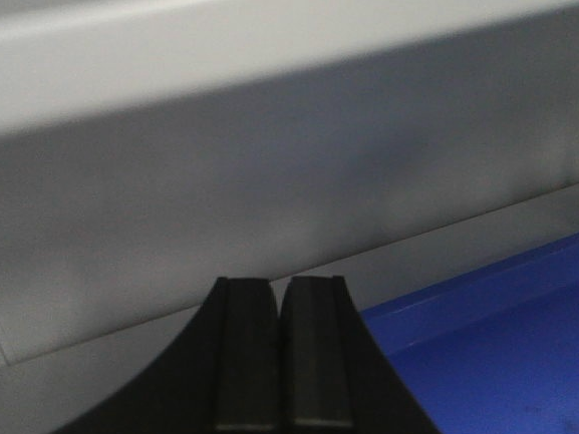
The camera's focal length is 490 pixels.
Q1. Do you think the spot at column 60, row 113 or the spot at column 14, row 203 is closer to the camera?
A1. the spot at column 60, row 113

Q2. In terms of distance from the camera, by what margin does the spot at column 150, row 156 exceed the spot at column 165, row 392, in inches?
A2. 14.6 inches

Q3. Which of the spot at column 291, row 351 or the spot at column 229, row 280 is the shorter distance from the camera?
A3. the spot at column 291, row 351

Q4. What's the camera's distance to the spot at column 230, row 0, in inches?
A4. 4.0 inches

